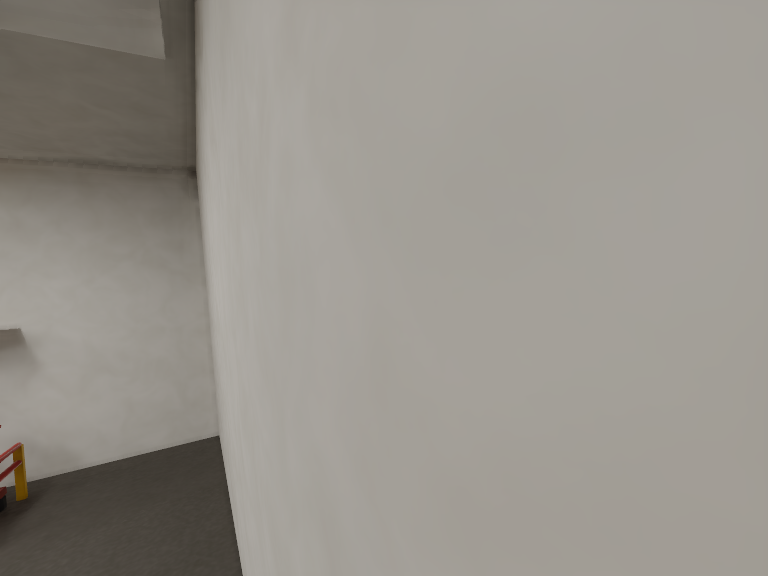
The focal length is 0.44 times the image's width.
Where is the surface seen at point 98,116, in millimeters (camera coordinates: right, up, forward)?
(-2943, 1768, 3677)

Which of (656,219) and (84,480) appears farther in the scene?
(84,480)

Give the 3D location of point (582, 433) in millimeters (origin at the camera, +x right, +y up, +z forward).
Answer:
(83, -61, 150)

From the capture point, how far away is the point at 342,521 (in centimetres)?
44.4

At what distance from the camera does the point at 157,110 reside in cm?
366.4

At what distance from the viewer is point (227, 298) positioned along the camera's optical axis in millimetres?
1837

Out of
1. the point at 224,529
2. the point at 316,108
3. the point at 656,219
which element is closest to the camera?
the point at 656,219

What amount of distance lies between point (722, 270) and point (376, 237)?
0.227 metres

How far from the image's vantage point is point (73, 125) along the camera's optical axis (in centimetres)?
380.5

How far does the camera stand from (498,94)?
0.576 ft

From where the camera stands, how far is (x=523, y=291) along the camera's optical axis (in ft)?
0.562

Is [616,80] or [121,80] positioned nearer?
[616,80]

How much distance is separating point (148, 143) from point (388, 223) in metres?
5.288

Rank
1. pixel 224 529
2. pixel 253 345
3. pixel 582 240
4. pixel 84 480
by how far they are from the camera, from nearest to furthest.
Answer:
pixel 582 240 < pixel 253 345 < pixel 224 529 < pixel 84 480

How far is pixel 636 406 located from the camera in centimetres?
13.0

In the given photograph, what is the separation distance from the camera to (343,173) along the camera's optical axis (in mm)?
356

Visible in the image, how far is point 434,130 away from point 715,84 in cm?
14.0

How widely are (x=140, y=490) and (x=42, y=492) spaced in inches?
48.86

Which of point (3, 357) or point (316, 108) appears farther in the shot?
point (3, 357)

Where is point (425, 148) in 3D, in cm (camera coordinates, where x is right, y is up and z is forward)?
(2.7, 9.1, 23.2)

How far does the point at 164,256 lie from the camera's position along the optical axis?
16.897 ft

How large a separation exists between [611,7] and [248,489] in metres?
1.916

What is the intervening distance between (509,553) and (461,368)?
0.328 feet
